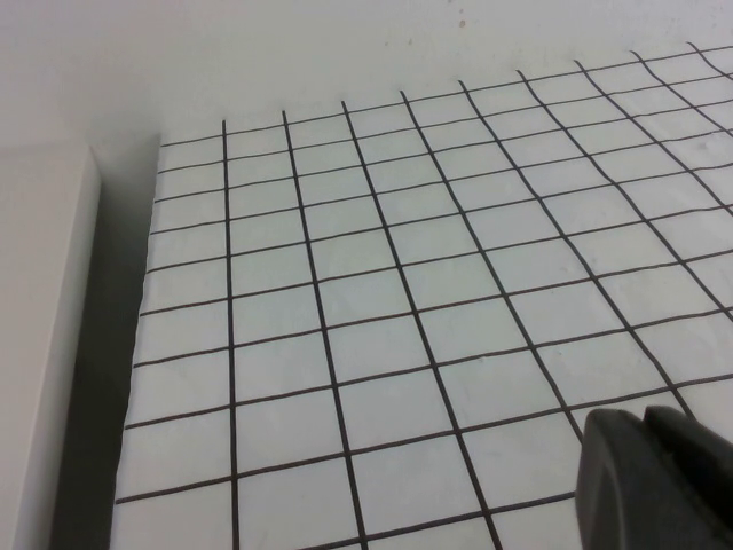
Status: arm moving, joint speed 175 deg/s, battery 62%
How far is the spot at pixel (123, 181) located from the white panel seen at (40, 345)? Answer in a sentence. Taking depth into account, the spot at pixel (123, 181) and the white panel seen at (40, 345) are 0.267 metres apart.
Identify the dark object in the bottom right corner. It appears to be part of the gripper that the camera is mounted on.
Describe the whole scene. A white surface marked with a grid of dark lines fills most of the view, seen at an angle. A plain white wall rises behind it, and a pale raised block or ledge runs along the left with a dark gap beside it. Part of a dark gripper shows in the bottom right corner.
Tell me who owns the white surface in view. Can't tell from the photo.
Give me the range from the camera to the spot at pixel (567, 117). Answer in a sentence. The estimated depth of the spot at pixel (567, 117) from the camera is 0.551 metres.
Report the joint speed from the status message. 175 deg/s
